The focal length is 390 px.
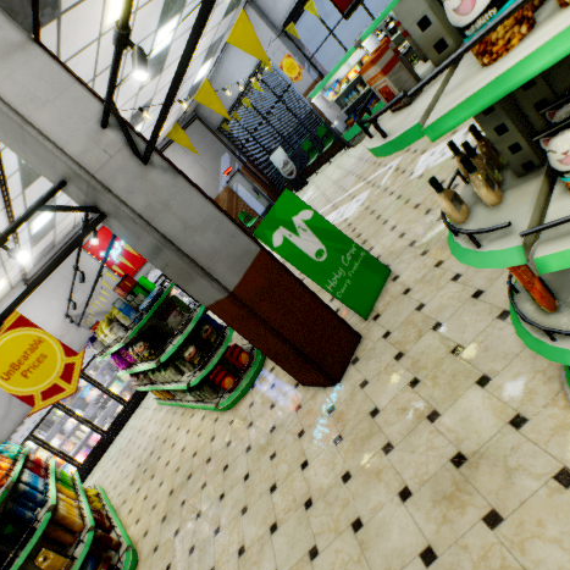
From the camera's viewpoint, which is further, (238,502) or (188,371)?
(188,371)

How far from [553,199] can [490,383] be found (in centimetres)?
172

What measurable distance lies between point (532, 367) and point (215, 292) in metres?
2.69

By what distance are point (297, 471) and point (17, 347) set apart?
9.00ft

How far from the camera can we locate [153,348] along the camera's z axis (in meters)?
5.90

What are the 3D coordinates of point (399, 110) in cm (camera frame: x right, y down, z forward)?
(44, -67, 162)

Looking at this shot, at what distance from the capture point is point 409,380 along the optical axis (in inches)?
135

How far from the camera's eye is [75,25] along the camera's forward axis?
5.39 m

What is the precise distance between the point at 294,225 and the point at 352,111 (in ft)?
31.1

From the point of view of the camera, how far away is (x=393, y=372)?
12.0 feet

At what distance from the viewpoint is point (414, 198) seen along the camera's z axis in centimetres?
626

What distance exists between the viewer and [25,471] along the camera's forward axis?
18.8ft

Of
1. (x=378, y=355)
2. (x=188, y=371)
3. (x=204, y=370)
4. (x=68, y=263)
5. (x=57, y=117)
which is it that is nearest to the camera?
(x=57, y=117)

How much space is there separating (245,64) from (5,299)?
10.7 m

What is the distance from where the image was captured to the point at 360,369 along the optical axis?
4106 millimetres

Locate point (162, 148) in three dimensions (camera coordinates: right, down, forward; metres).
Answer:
(-4.65, -5.07, 15.06)

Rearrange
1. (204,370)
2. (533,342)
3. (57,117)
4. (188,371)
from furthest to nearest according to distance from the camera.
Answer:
(188,371), (204,370), (57,117), (533,342)

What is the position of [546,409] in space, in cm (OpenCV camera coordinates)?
(156, 76, 237)

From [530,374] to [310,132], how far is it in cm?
1313

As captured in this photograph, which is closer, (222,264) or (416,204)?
(222,264)

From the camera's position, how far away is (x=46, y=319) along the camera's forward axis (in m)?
11.6

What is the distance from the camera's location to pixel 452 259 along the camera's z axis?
4.28m

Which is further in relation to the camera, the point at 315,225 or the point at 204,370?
the point at 204,370
